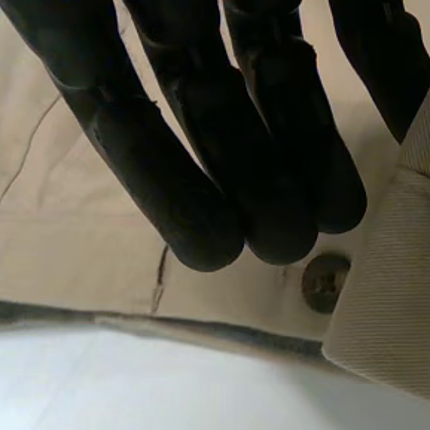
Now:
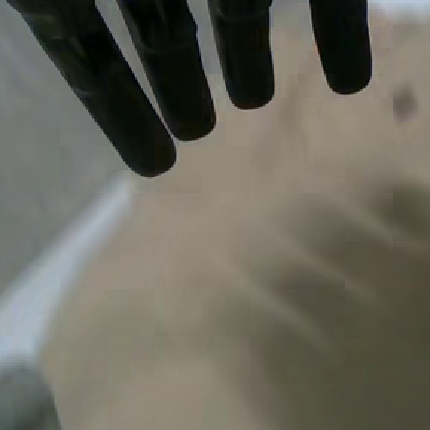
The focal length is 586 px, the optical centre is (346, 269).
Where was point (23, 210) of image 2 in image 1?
out of view
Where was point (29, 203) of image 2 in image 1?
out of view
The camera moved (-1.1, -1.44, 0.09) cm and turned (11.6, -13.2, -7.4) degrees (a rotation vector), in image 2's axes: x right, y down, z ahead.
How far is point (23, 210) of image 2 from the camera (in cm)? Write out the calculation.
Same point in image 1: out of view, so can't triangulate
Depth ~ 67.0 cm
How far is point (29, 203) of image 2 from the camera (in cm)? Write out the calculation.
Same point in image 1: out of view, so can't triangulate
Depth ~ 67.2 cm
